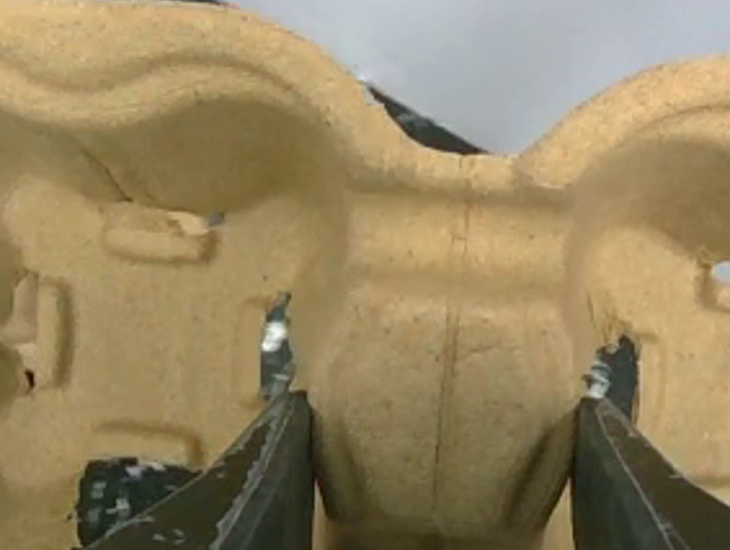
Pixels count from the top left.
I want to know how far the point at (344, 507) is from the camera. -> Somewhere near 14 centimeters.
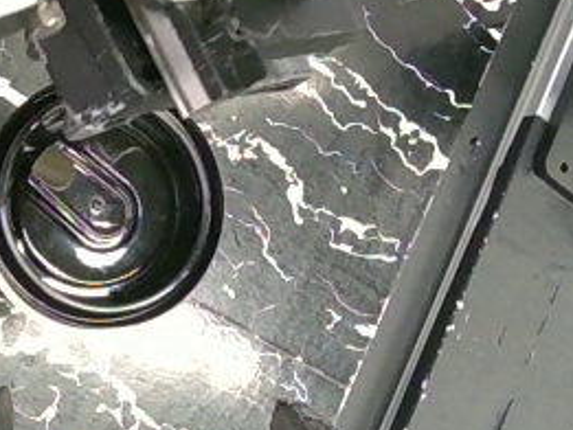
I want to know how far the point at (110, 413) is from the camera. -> Somewhere near 40 centimeters.
